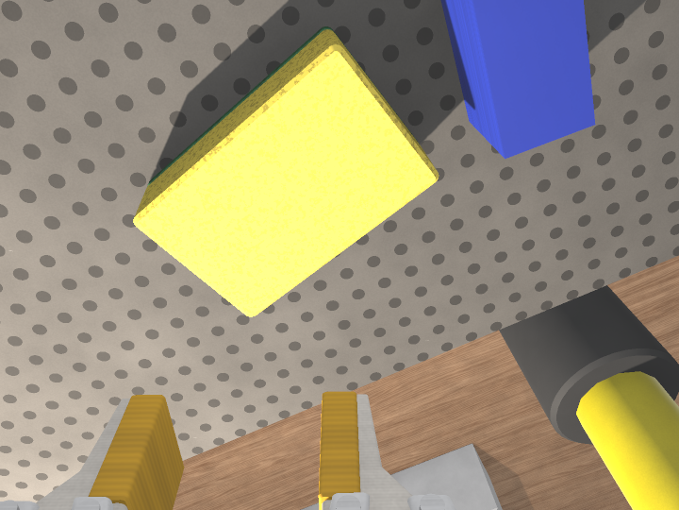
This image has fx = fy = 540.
Estimate how far from the lens the sponge seen at (x=286, y=178) is.
A. 225 mm
B. 154 mm
A. 225 mm
In this image, which is closer: pixel (x=156, y=289) or the block seen at (x=521, y=69)?
A. the block seen at (x=521, y=69)
B. pixel (x=156, y=289)
A. the block seen at (x=521, y=69)
Depth to pixel (x=388, y=373), please.
A. 349 mm
B. 89 mm
C. 693 mm
D. 176 mm
A. 349 mm
